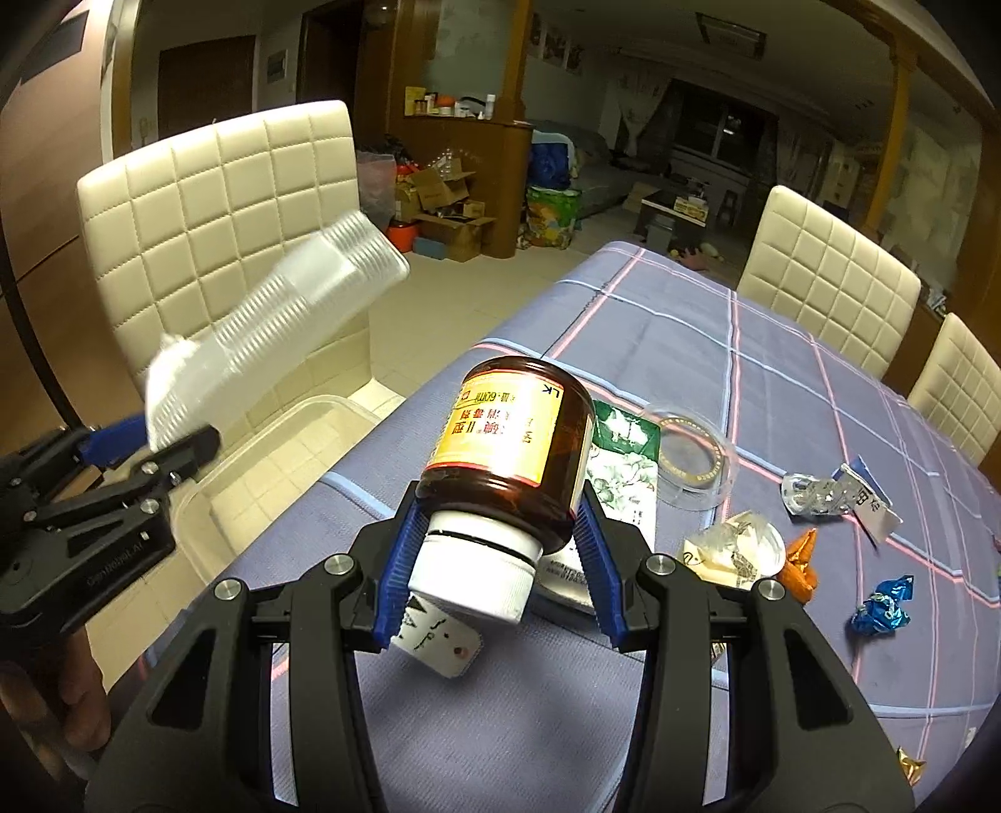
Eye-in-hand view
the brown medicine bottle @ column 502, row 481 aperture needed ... 1.5 in
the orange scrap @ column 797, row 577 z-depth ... 6.4 in
